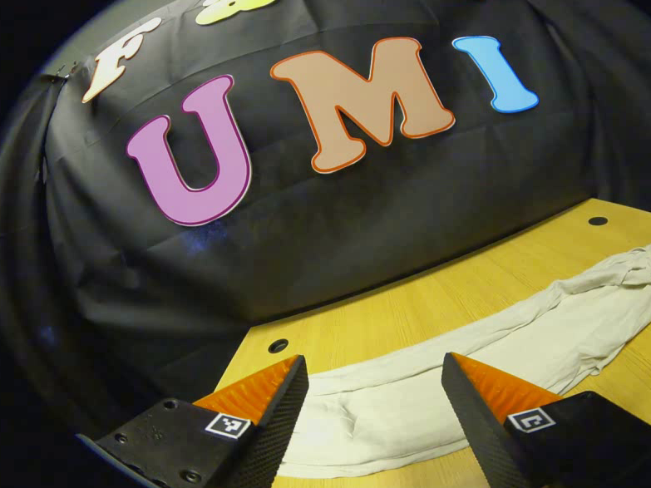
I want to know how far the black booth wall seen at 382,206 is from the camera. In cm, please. 53.6 cm
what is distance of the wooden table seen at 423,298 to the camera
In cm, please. 49.9 cm
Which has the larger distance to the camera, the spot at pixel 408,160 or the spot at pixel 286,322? The spot at pixel 286,322
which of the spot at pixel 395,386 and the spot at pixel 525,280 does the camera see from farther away The spot at pixel 525,280
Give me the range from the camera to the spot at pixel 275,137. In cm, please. 47.6 cm
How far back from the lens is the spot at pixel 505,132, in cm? 46.9 cm
